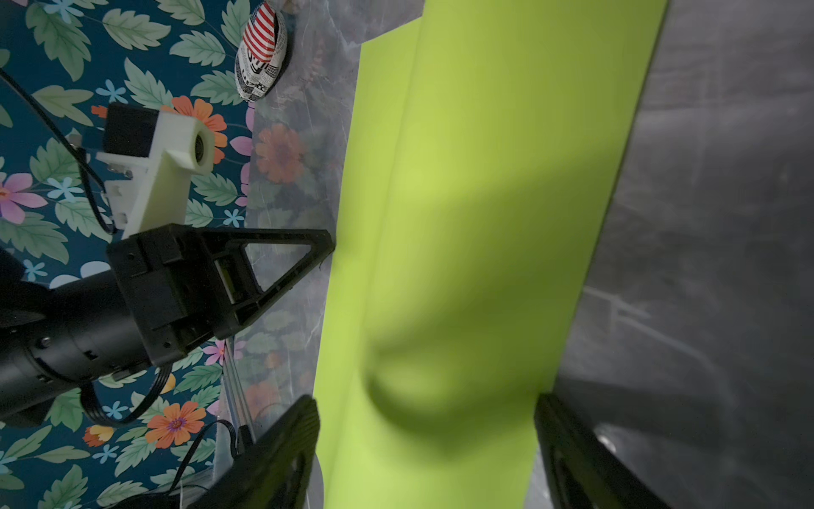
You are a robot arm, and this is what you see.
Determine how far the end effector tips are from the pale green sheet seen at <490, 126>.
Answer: ~8.7 centimeters
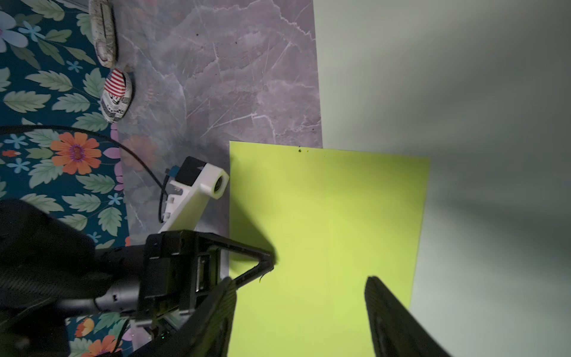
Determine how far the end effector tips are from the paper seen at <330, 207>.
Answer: ~8.5 centimeters
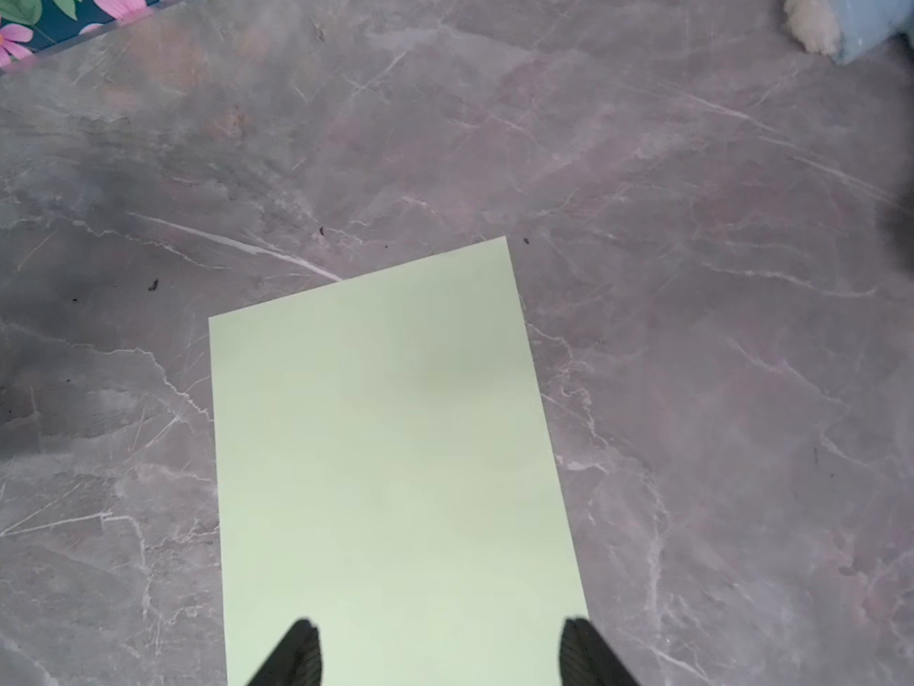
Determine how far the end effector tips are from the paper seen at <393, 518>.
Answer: ~18.2 centimeters
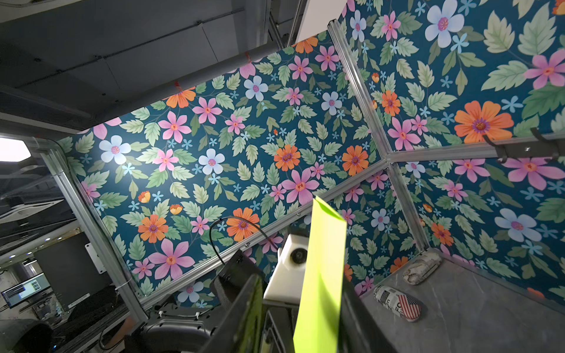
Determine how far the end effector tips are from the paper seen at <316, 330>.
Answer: ~2.2 centimeters
